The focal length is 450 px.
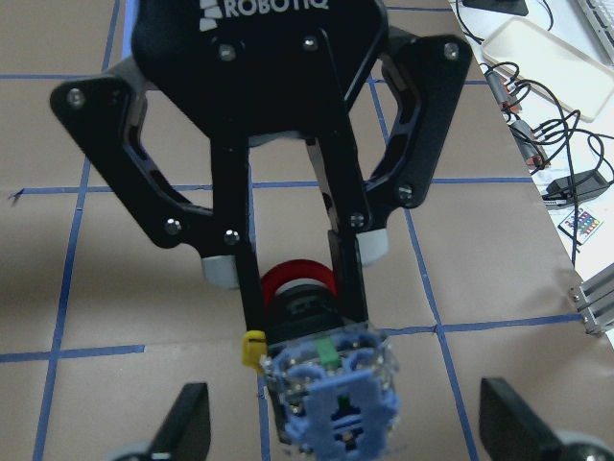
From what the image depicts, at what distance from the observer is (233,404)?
1.684ft

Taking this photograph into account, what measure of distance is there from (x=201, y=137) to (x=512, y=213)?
510mm

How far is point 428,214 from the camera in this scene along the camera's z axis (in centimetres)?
68.8

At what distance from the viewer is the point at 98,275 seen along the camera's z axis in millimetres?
578

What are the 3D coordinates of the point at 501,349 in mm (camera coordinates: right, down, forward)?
(252, 155, 585)

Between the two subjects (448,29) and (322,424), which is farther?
(448,29)

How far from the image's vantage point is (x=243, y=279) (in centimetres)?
15.5

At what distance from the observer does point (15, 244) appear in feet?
1.930

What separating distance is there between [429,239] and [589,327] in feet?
0.800

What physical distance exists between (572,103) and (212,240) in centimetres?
104.7

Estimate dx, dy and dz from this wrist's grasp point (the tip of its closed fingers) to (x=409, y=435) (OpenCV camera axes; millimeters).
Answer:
(104, 180, 356)

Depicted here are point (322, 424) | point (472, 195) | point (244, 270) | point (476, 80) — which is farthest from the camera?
point (476, 80)

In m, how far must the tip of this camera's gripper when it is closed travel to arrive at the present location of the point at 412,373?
0.429

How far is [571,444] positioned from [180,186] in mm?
624

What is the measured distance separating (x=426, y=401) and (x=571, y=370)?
8.12 inches

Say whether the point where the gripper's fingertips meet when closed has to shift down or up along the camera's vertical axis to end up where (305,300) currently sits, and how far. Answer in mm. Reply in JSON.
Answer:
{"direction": "up", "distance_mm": 33}

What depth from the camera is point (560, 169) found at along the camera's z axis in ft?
2.734

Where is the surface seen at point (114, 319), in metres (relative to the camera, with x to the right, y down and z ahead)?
(-0.240, 0.109, 0.550)

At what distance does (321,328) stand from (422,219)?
0.567m

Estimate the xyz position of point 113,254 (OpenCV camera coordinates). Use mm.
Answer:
(-260, 33, 595)

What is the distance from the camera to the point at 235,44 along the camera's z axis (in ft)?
0.456

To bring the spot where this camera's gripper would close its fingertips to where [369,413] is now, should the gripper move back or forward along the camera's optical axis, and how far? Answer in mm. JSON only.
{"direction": "back", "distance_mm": 32}

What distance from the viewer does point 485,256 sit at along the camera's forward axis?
2.160 ft

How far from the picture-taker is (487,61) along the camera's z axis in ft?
3.262

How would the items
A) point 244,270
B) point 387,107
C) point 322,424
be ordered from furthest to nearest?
point 387,107
point 244,270
point 322,424

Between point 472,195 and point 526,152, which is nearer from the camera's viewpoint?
point 472,195

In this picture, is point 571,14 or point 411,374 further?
point 571,14
